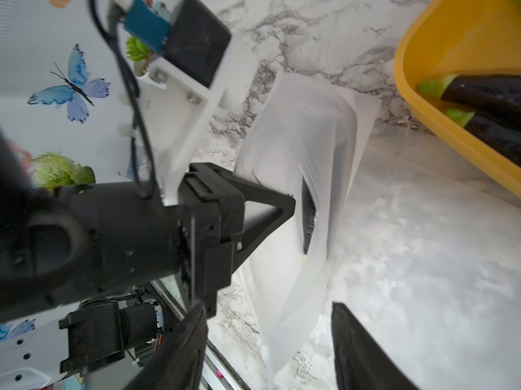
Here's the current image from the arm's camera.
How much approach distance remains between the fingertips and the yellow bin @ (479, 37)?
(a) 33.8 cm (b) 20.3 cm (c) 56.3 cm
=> b
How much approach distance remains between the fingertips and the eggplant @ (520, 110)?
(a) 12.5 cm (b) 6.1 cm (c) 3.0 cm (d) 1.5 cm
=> a
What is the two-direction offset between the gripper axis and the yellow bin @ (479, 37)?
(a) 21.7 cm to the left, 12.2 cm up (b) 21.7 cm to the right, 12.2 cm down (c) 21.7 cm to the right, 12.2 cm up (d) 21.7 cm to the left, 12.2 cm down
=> c
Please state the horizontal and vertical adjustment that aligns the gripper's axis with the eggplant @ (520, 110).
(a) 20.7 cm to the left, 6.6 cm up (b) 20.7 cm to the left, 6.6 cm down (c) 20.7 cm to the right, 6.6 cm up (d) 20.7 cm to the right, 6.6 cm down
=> c
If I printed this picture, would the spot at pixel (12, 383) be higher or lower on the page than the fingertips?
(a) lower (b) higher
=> a
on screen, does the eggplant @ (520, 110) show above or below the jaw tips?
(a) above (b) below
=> a
